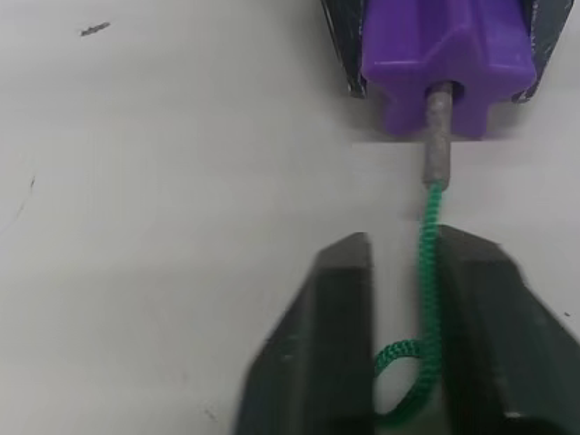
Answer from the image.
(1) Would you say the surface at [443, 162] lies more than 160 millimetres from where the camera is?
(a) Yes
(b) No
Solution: (b)
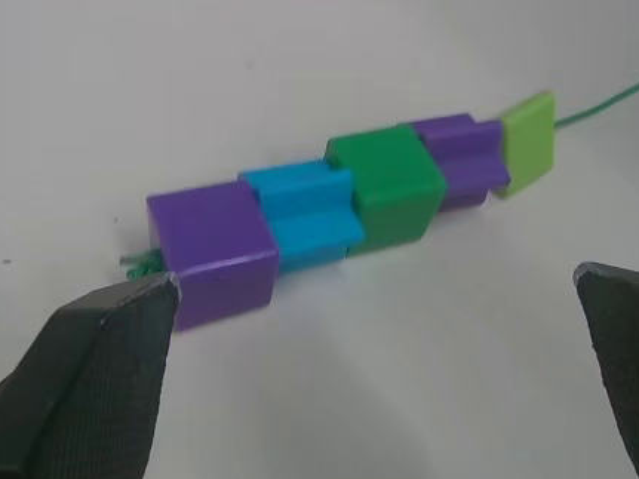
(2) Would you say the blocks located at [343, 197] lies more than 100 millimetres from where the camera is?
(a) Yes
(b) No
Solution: (a)
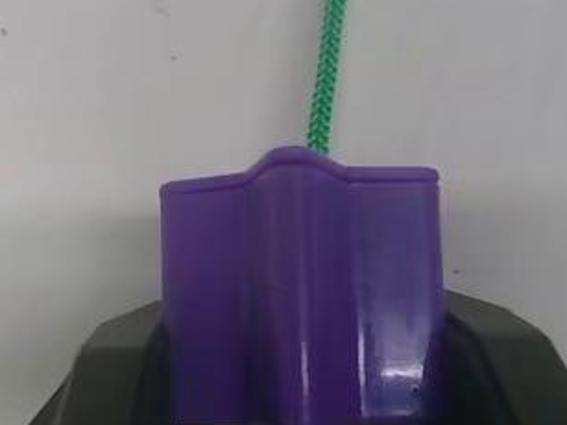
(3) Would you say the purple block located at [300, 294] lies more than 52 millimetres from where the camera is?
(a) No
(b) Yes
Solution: (b)
